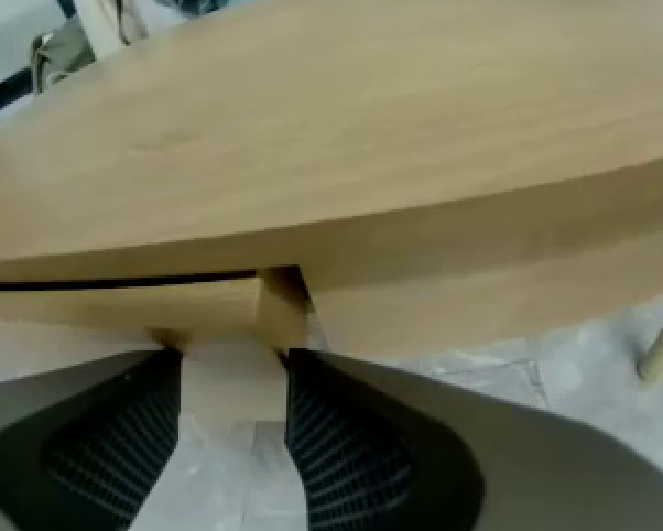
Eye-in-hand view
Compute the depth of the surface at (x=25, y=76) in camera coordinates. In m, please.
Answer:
around 0.80 m
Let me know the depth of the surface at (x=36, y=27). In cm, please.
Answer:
around 63 cm
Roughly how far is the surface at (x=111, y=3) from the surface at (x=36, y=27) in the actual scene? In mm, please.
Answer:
around 476 mm
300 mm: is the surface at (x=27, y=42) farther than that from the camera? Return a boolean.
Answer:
true
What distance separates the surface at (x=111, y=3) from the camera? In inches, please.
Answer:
around 21 in
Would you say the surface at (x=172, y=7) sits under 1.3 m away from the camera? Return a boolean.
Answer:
true
